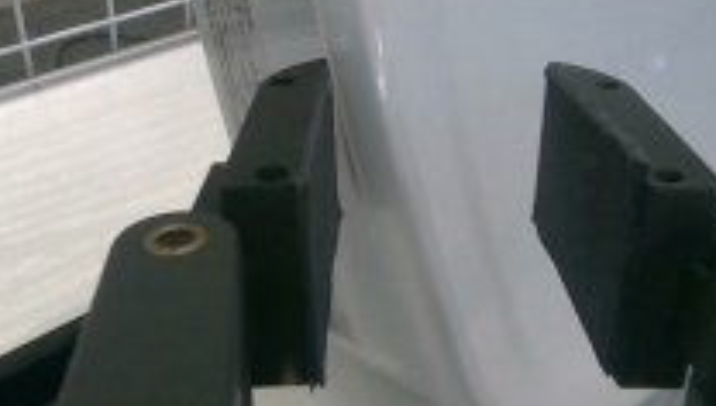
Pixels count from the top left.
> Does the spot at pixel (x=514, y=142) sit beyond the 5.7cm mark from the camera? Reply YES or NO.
YES
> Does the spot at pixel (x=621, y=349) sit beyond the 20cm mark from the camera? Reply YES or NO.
NO
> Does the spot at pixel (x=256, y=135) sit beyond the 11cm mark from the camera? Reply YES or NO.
NO
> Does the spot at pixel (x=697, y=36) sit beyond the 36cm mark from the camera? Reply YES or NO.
NO
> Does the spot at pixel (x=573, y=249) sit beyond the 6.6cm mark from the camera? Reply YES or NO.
YES
